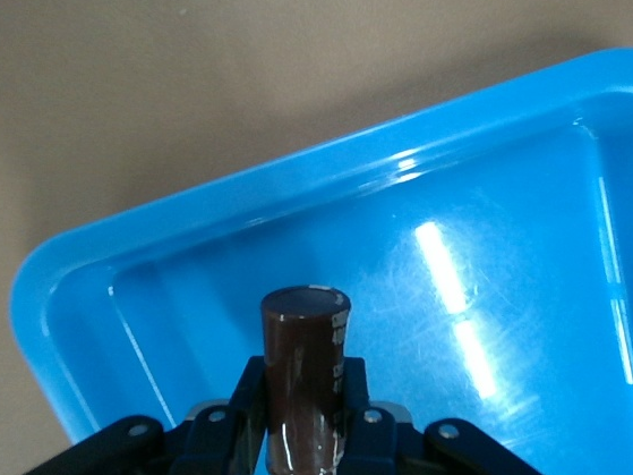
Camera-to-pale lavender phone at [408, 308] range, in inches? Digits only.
No pale lavender phone in view
